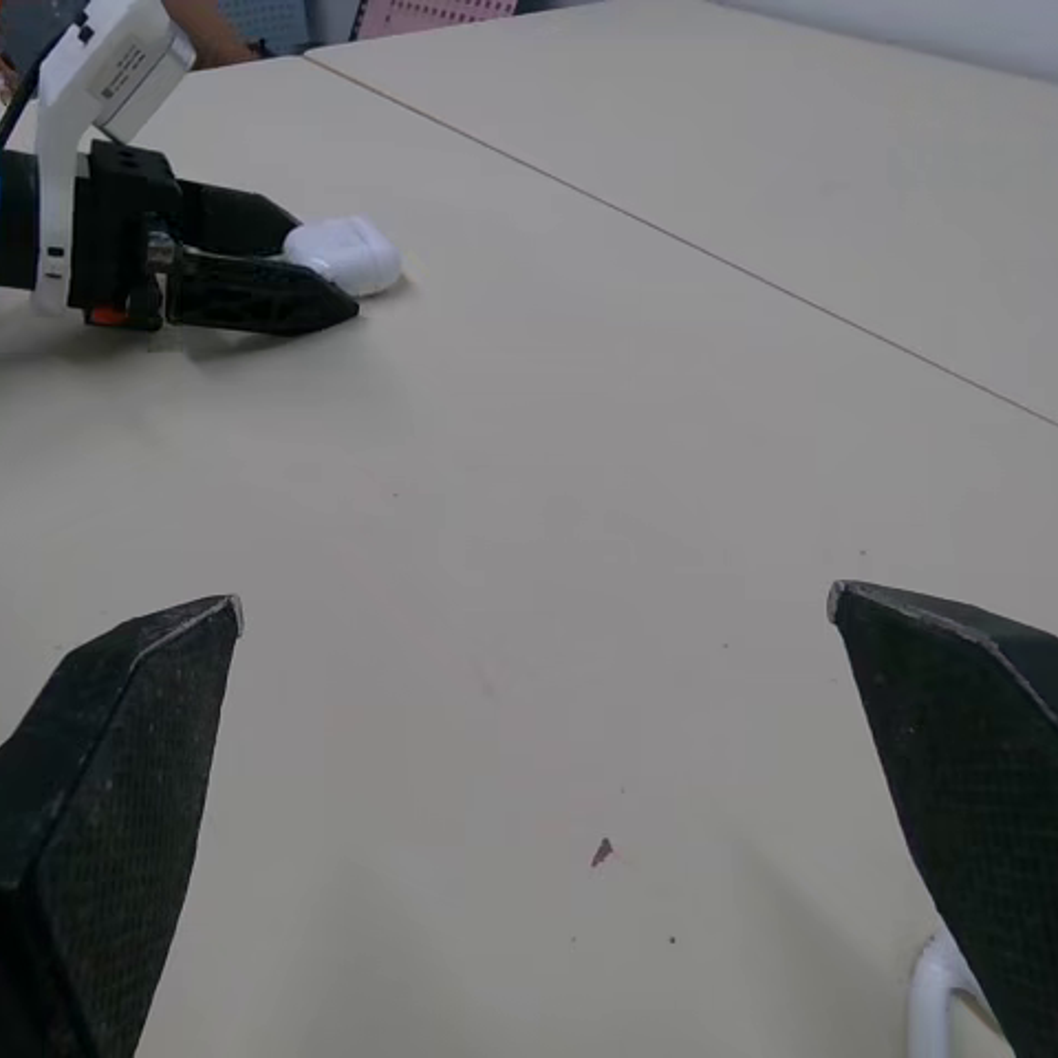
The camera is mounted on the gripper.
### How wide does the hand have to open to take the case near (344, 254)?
48 millimetres

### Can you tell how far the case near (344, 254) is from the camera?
351 millimetres

